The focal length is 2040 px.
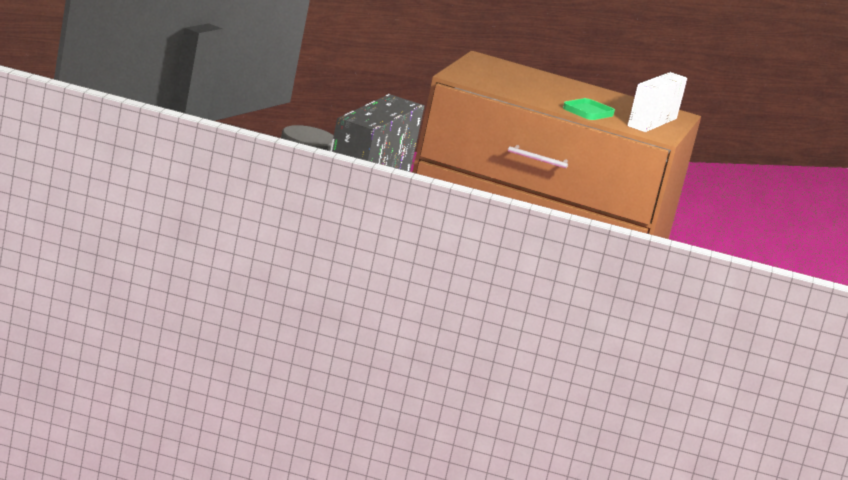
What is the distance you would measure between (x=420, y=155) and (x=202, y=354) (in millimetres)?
1784

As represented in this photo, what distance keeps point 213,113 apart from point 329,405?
0.626 m

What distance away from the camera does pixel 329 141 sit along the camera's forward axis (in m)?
2.980

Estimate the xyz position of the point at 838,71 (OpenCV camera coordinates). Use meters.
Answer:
(1.460, -0.594, 7.201)

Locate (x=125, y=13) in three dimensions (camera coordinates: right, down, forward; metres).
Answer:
(-0.393, -0.298, 2.692)

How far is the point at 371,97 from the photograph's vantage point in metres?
6.373

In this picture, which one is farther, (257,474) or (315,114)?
(315,114)

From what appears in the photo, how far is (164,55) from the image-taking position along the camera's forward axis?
2.800 meters

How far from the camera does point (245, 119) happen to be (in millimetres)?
6202

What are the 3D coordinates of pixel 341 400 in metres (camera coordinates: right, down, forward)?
(-0.101, 0.196, 2.493)

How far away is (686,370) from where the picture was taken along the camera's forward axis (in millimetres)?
2397

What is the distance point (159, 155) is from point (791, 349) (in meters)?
0.778

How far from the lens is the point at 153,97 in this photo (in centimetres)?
281.3

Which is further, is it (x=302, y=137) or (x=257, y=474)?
(x=302, y=137)

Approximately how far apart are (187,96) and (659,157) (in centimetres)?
147.6

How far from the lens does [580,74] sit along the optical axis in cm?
670.0

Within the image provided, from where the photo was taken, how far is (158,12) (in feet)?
9.033

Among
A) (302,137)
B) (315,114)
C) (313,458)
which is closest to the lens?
(313,458)

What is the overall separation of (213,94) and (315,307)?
583 millimetres

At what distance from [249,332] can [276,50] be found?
67.7cm

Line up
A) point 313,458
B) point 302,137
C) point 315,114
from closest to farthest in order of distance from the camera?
point 313,458 → point 302,137 → point 315,114

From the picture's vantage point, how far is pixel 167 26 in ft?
9.128

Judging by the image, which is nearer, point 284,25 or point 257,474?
point 257,474
